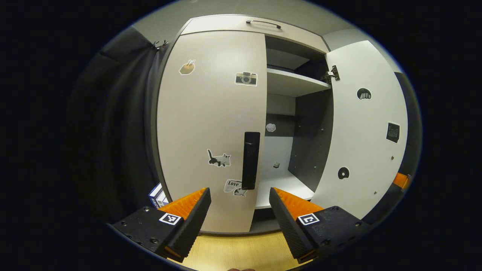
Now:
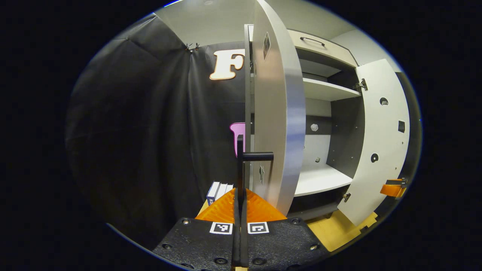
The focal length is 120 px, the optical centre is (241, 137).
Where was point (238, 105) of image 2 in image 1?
hidden
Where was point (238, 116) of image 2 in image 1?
hidden
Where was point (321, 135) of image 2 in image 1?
[281, 137]
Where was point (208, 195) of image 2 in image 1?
[150, 194]
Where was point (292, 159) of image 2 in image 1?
moved
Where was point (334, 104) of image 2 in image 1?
[299, 100]
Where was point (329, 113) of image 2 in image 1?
[292, 112]
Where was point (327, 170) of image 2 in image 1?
[287, 178]
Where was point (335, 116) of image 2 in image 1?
[299, 115]
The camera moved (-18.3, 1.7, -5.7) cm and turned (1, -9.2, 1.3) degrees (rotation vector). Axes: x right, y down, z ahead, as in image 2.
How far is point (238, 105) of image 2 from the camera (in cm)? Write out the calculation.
Match in image 1: hidden, so can't triangulate
Estimated depth ≈ 72.5 cm
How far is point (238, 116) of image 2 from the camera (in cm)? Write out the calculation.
Match in image 1: hidden, so can't triangulate
Estimated depth ≈ 73.5 cm
